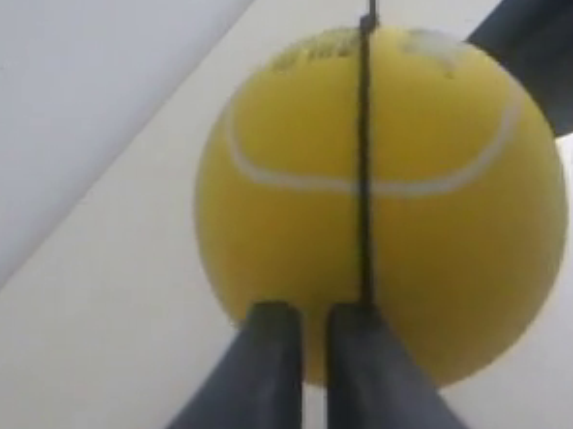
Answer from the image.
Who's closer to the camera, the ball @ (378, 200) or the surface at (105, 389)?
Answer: The ball @ (378, 200)
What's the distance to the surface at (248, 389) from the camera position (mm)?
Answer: 93mm
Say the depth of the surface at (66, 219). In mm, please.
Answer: 524mm
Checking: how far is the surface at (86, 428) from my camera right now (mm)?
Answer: 394mm
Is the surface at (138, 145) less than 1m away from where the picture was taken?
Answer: Yes
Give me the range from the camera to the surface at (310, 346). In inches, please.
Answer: 4.6in
